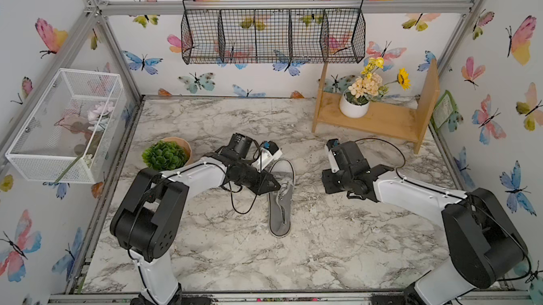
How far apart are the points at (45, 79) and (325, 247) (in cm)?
84.9
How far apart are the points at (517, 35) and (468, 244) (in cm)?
66.1
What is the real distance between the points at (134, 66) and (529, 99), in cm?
125.1
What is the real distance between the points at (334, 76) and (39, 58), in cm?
94.1
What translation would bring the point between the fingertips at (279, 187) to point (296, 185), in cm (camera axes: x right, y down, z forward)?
5.7, 0.8, 6.7
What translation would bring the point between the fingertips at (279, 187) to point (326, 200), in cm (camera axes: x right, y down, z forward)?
14.9, 5.1, 4.8
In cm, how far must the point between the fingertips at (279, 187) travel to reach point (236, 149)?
21.2
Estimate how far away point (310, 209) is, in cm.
93.2
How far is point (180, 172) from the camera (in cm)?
57.3
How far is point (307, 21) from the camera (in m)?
0.97
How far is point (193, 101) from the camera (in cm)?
123.4
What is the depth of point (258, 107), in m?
1.21
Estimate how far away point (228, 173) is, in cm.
71.7
